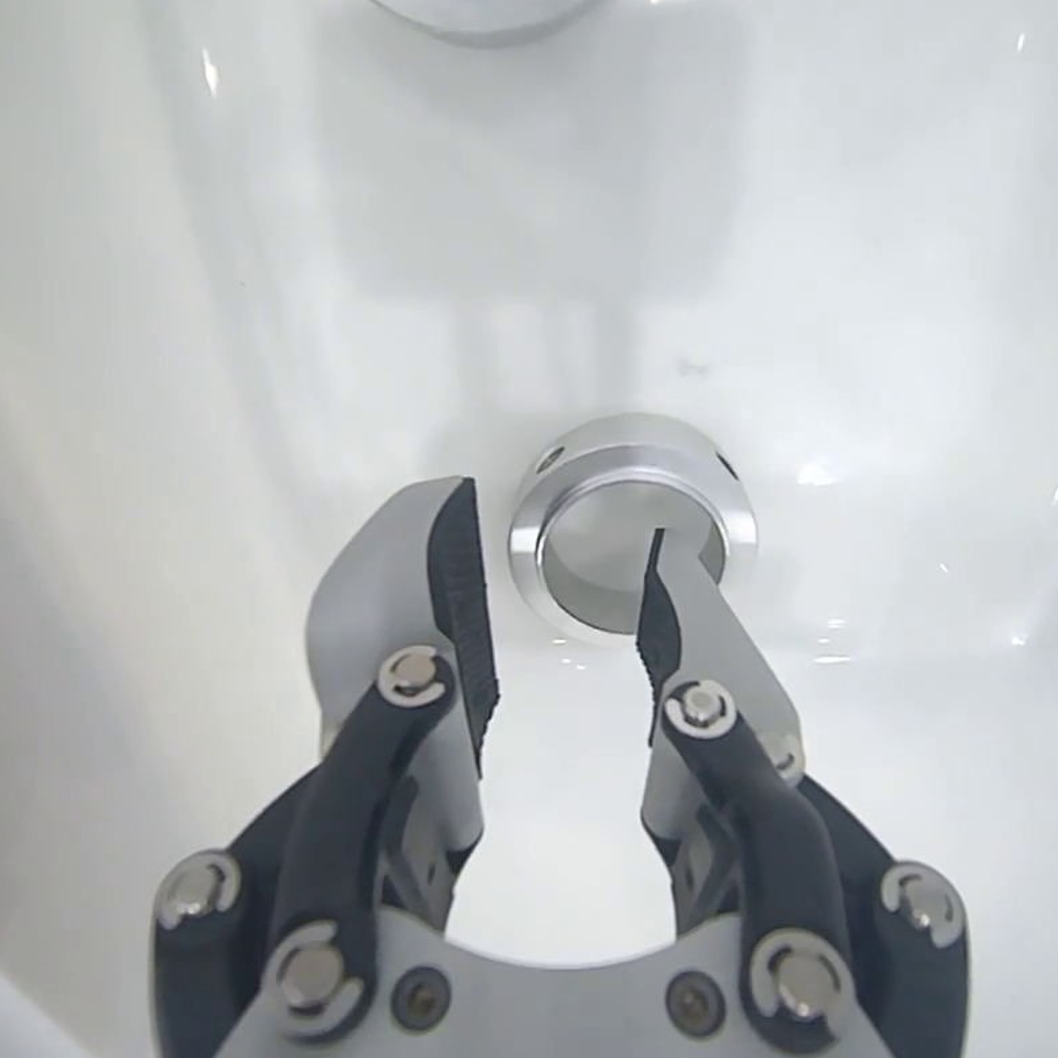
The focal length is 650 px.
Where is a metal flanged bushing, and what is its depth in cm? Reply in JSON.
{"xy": [624, 478], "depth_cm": 12.2}
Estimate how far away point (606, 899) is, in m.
0.23
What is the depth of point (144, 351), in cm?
12.4
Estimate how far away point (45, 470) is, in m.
0.14
